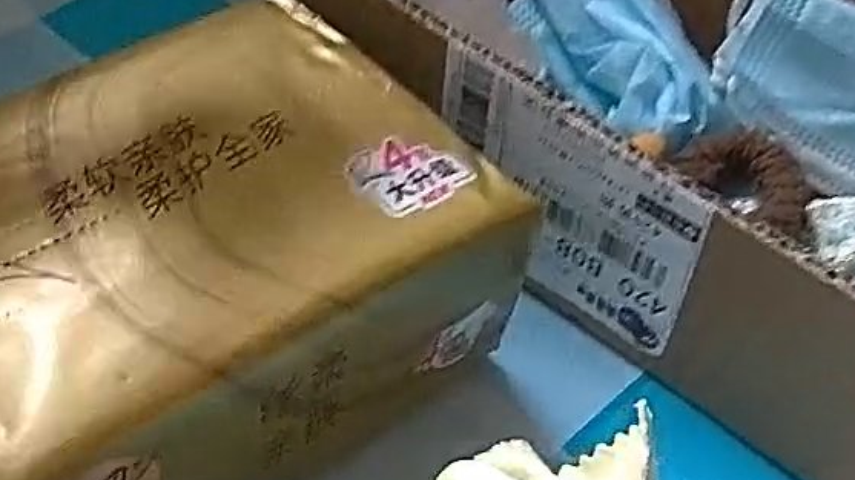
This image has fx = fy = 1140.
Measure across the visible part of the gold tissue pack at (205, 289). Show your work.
Physical size ≈ 10.2 cm
Edges: (68, 73), (314, 462)
Size in pixels = √((314 - 68)² + (462 - 73)²) = 460 px
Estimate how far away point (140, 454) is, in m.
0.192
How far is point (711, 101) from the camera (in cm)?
32.0
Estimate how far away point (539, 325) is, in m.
0.297
